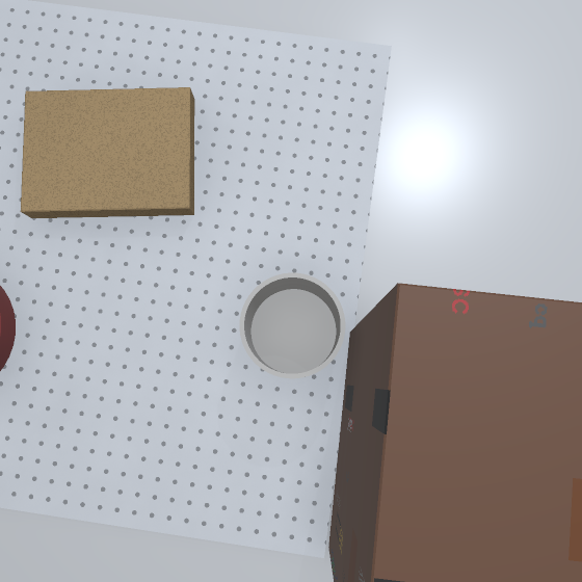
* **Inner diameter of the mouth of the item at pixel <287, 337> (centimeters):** 6.3
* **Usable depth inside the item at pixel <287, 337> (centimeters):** 5.4
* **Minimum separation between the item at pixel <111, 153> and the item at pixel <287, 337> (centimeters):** 8.3
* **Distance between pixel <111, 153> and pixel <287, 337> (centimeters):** 18.9
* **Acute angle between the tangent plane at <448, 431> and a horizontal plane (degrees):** 0
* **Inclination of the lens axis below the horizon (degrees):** 82
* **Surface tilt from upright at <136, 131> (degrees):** 90
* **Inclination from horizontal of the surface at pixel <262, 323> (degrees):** 0
